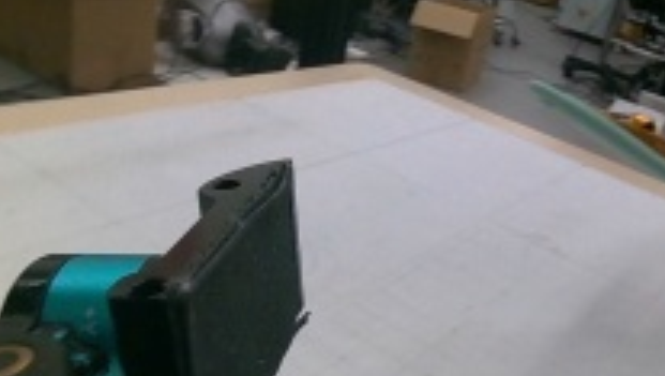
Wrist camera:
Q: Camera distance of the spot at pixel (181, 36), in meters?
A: 2.59 metres.
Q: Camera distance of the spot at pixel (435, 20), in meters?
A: 3.01 metres.
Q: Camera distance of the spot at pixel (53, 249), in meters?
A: 0.38 metres.
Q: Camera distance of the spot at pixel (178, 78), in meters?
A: 2.48 metres.
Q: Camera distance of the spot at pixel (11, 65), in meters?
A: 2.45 metres.
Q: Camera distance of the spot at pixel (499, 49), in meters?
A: 4.01 metres.
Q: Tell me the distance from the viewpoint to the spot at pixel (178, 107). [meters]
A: 0.58 metres.
